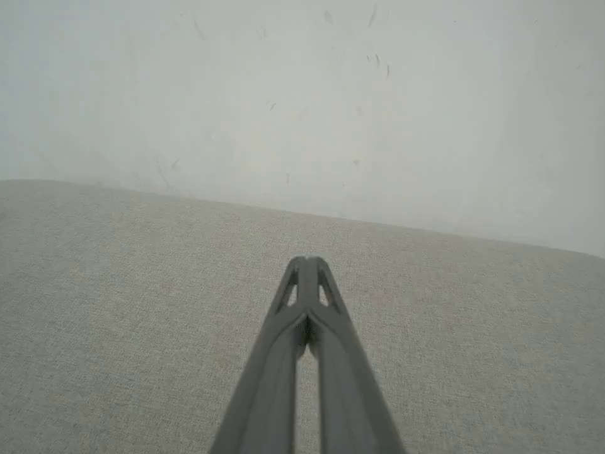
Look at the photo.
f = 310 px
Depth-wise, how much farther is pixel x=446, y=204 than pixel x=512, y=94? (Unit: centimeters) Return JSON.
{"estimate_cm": 12.1}
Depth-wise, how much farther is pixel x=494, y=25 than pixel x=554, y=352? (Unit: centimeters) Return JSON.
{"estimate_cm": 13.6}
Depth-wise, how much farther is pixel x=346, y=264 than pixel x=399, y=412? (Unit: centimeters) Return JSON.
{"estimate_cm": 14.1}
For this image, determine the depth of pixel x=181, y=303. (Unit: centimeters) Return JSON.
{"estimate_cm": 28.9}
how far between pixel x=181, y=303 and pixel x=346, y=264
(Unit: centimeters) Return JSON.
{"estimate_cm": 18.1}
